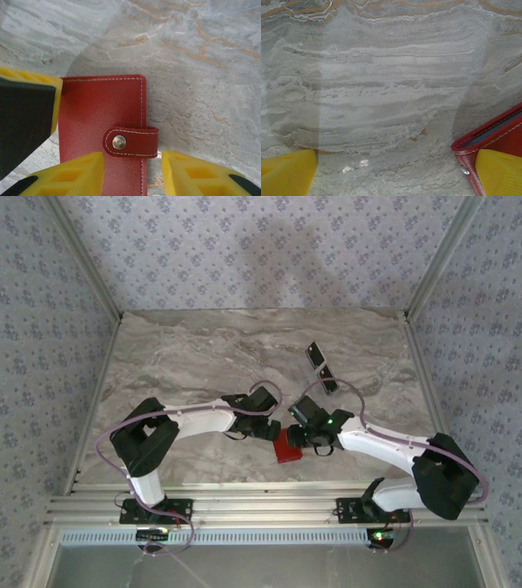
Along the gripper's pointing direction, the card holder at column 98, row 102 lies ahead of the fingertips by 1.6 in.
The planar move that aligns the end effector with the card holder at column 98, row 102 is 1.0 in left and 0.7 in up.
